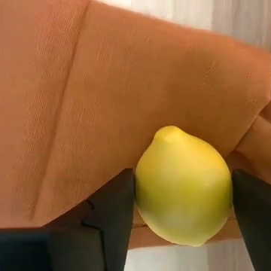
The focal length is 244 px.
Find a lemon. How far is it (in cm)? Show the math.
Pixel: (183, 193)
Edge pixels: (138, 162), (228, 217)
Apparent size = √((228 - 138)² + (217 - 162)²) = 105 px
True size ≈ 4.3 cm
Depth = focal length × true size / apparent size = 244 × 4.3 / 105 = 10.0 cm
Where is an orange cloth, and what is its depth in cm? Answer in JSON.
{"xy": [39, 113], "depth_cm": 10.8}
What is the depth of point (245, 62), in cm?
10.6
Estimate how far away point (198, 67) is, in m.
0.106
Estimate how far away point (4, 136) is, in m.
0.108
